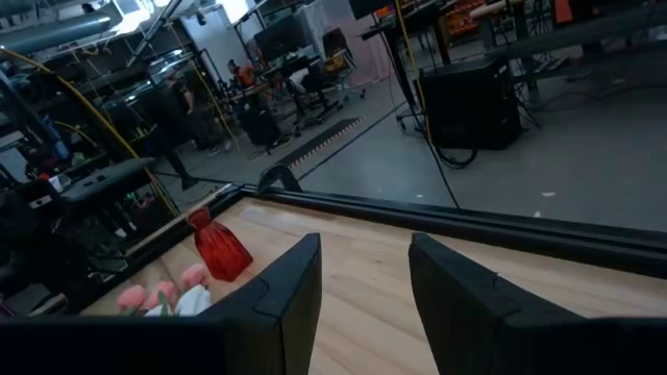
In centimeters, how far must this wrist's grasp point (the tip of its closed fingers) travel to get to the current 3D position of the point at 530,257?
27.4

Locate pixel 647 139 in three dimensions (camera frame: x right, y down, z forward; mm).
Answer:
(1504, -241, 1622)

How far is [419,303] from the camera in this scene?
0.314 ft

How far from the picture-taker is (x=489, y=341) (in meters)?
0.061

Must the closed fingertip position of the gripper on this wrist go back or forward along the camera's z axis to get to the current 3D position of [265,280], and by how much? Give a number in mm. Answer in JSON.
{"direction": "back", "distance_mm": 38}

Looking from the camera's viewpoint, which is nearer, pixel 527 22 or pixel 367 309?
pixel 367 309

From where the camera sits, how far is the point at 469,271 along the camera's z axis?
0.252ft

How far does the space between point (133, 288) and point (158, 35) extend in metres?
5.131

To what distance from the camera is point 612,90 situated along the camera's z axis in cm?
215.5

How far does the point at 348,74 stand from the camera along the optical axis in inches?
193.16

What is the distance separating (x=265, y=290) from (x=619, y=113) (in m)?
2.493

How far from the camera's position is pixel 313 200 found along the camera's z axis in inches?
23.40

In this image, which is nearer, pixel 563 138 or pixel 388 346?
pixel 388 346

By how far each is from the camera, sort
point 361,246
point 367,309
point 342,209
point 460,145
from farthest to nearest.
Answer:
point 460,145, point 342,209, point 361,246, point 367,309

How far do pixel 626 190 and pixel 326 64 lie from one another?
156.64 inches

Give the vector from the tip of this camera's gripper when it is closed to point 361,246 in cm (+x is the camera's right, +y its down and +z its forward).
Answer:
(2.2, 5.7, 33.5)

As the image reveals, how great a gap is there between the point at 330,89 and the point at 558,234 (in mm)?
4926

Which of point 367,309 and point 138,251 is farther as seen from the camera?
point 138,251

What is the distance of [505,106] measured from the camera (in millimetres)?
1990

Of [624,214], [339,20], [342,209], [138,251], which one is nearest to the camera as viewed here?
[342,209]

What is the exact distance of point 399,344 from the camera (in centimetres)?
29.4

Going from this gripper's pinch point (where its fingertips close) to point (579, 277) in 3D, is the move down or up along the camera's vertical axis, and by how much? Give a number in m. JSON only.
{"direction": "down", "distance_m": 0.055}

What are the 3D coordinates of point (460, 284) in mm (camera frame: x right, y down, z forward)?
(26, 20, 71)

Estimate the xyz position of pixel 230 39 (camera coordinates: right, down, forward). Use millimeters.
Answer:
(-1554, -2203, 4958)

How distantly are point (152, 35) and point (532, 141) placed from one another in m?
4.801

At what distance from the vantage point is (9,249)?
1.823 feet
